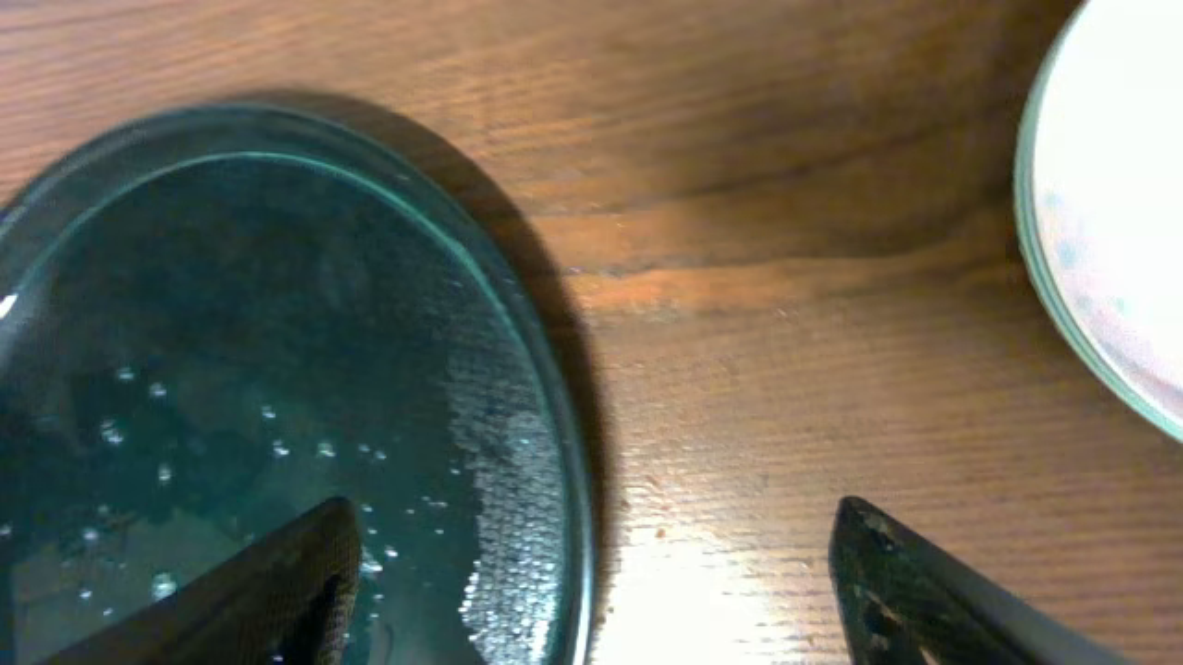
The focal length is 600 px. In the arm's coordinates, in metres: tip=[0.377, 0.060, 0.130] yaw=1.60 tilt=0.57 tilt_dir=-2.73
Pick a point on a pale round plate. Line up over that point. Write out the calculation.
Pale round plate: at (1109, 222)
Spot straight below the gripper: (670, 456)
Error right in the image ≈ 0.139 m
Error up in the image ≈ 0.079 m
Image right, in the arm's axes = (cos(yaw), sin(yaw)) = (cos(1.60), sin(1.60)) = (-0.029, 1.000)
Image up, in the arm's axes = (-sin(yaw), cos(yaw)) = (-1.000, -0.029)
Move = error right * image right + error up * image up = 0.139 * (-0.029, 1.000) + 0.079 * (-1.000, -0.029) = (-0.083, 0.137) m
Goal = tip + move = (0.377, 0.060) + (-0.083, 0.137) = (0.294, 0.197) m
Length of the move = sqrt((-0.083)^2 + 0.137^2) = 0.160 m
Lined up before the move (within 0.02 m)? 0.160 >= 0.02, so no
